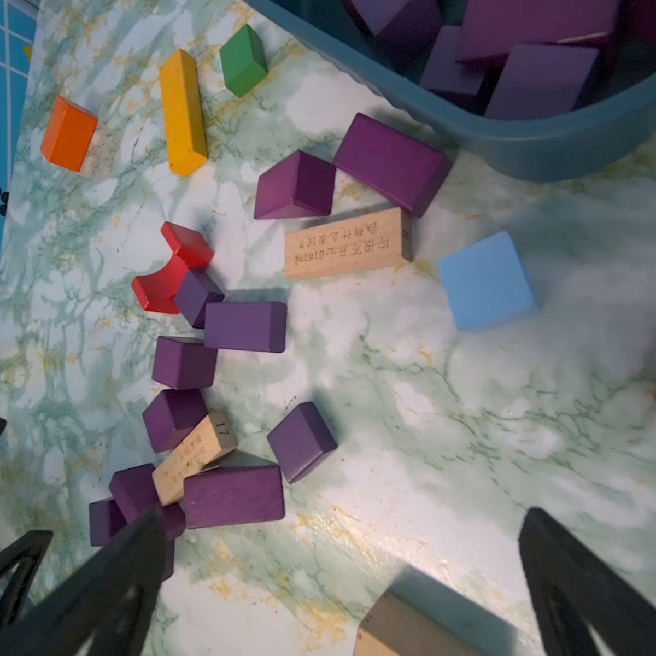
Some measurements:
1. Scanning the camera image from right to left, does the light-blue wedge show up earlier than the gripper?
yes
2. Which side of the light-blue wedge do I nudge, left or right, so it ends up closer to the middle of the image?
right
